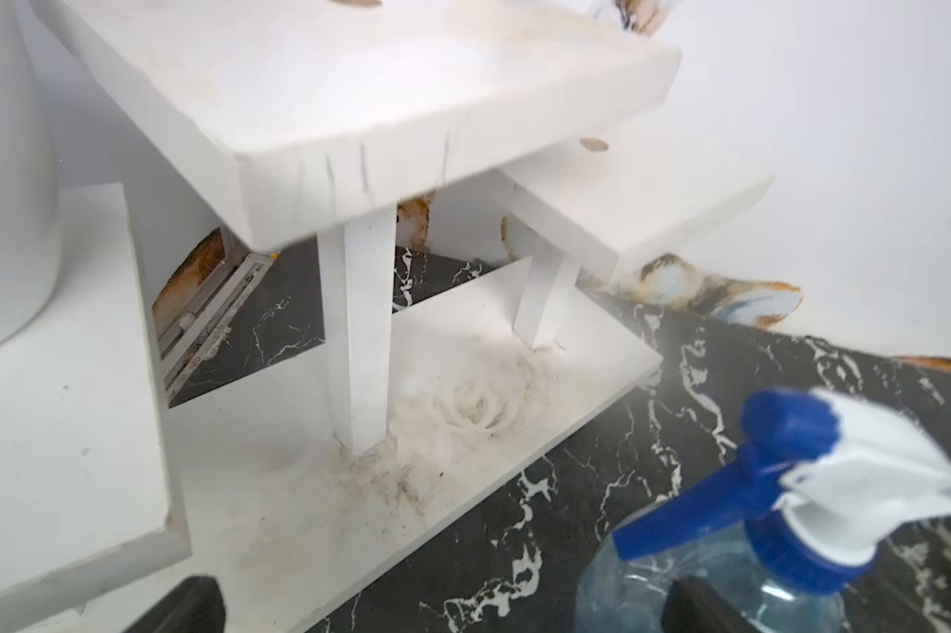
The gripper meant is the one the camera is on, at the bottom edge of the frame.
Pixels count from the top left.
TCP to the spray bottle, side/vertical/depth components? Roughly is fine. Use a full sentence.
The move that takes the tool tip to the spray bottle, in its own frame, is 9 centimeters right, 1 centimeter up and 2 centimeters forward.
